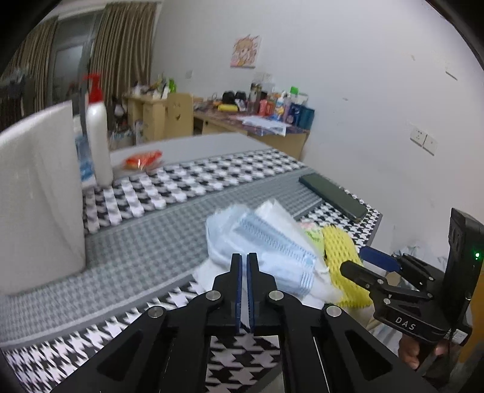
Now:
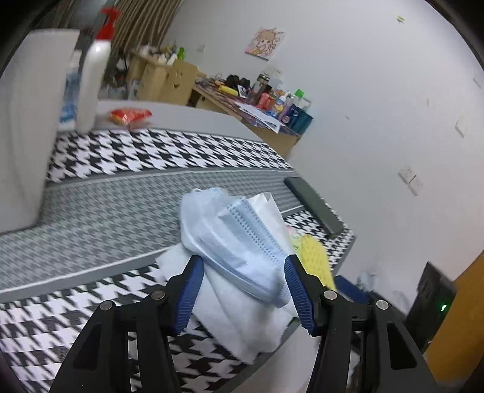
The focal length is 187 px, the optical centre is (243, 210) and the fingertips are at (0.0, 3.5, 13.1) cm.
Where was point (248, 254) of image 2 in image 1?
[265, 255]
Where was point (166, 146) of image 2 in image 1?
[183, 178]
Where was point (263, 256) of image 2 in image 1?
[280, 253]
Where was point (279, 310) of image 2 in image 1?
[305, 298]
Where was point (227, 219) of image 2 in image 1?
[239, 231]
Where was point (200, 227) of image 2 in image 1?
[220, 242]
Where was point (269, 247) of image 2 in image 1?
[283, 245]
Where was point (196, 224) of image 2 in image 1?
[217, 240]
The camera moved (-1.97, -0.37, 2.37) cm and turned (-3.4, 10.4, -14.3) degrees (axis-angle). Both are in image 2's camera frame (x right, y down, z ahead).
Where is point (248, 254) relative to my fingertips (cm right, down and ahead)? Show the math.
Same point in image 1: (265, 255)
Lens distortion: small
Without the rotation = (265, 255) rotated by (3.4, -10.4, 14.3) degrees = (221, 243)
Parallax in x = 221 − 248 = -27 px
Pixels from centre = 221 − 243 = -22 px
Depth = (focal length × move right − pixels from centre × move ahead) ÷ parallax = (187 × (-1.97) − (-22) × 2.37) ÷ (-27) = (-368.39 − (-52.14)) ÷ (-27) = -316.25 ÷ (-27) = 11.7 cm
Right of the camera = (x − centre x) × depth ÷ focal length = (248 − 243) × 11.7 ÷ 187 = 0.3 cm
Down from the camera = (y − centre y) × depth ÷ focal length = (254 − 210) × 11.7 ÷ 187 = 2.8 cm
Offset = (right, down, depth) − fingertips = (0.3, 2.8, 11.7) − (0.0, 3.5, 13.1) = (0.3, -0.7, -1.4) cm
Would the fingertips close on that exact spot? maybe
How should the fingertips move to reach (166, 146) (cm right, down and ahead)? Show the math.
Same point in image 1: (183, 178)
Lens distortion: too large to triangulate
Depth by eye ≈ 27.0 cm
Right of the camera ≈ -12.3 cm
Down from the camera ≈ -10.3 cm
Offset = (right, down, depth) − fingertips = (-12.3, -10.3, 27.0) − (0.0, 3.5, 13.1) = (-12.3, -13.8, 13.9) cm
Would the fingertips close on that exact spot? no
